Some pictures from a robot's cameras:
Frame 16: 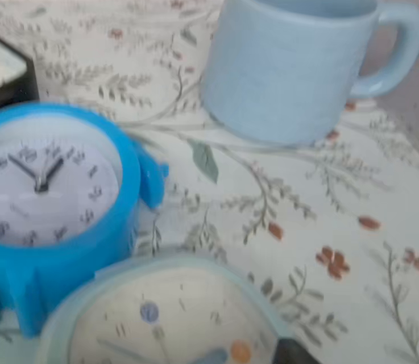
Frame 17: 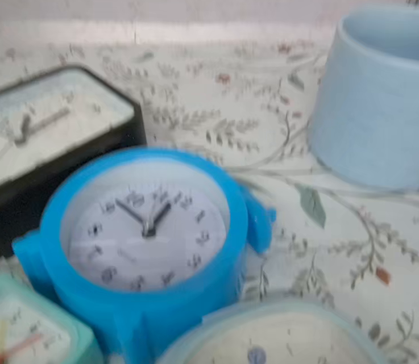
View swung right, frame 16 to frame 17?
no

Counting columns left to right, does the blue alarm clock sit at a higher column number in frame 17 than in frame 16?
yes

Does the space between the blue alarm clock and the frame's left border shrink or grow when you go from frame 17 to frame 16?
shrink

